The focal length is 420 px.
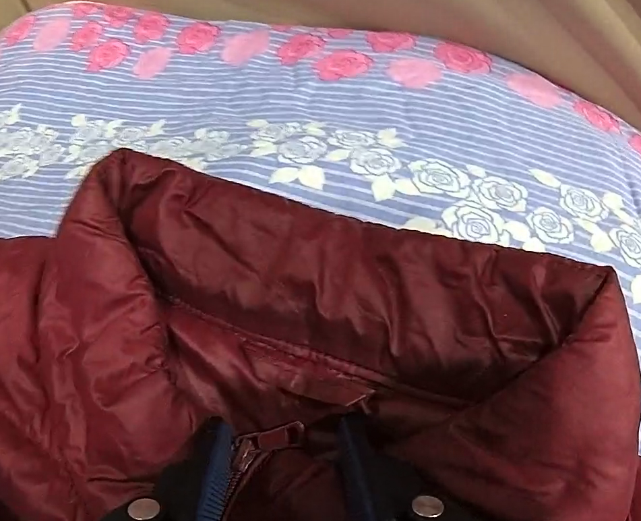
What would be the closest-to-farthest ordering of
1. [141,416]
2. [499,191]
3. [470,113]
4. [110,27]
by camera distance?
1. [141,416]
2. [499,191]
3. [470,113]
4. [110,27]

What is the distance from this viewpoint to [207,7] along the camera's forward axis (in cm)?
27.3

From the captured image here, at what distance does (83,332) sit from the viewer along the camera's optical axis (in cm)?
10.6

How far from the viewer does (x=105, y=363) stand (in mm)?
102

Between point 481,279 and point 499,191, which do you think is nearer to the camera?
point 481,279

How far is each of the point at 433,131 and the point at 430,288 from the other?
11.1 cm

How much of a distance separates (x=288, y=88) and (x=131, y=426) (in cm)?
20.0

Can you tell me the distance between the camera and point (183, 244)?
117 mm

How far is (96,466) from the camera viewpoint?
9.2cm

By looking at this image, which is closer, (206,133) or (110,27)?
(206,133)

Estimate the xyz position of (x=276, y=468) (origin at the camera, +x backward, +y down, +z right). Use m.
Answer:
(-0.099, 0.055, -0.011)

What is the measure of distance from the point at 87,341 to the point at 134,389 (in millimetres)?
22

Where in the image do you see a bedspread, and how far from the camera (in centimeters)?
[348, 96], 21.4 centimeters

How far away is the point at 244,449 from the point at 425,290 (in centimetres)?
6.4

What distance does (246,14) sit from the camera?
0.272 metres

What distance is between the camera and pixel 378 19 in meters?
0.239

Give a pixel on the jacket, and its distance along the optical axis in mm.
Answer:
[11,380], 104 mm

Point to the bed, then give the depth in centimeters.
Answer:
[483, 144], 17.9 centimeters

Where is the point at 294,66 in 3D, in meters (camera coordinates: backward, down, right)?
(-0.242, -0.123, -0.014)

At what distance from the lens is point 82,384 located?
0.101m
